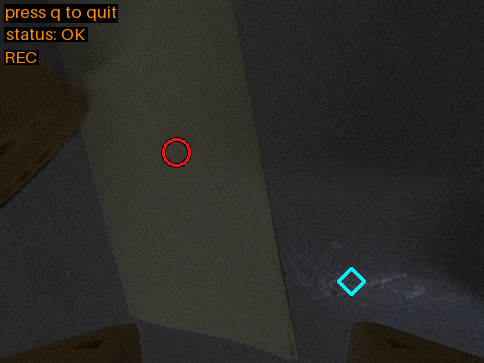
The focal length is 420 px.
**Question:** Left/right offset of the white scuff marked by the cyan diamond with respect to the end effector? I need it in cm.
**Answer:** 3.1 to the right

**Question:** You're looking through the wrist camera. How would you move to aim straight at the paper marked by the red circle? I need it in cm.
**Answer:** 2.6 to the left, 1.6 up

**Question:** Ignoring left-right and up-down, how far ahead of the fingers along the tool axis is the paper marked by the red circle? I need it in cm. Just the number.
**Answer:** 7.7

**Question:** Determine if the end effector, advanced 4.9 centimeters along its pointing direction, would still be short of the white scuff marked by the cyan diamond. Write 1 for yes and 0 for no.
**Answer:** 0

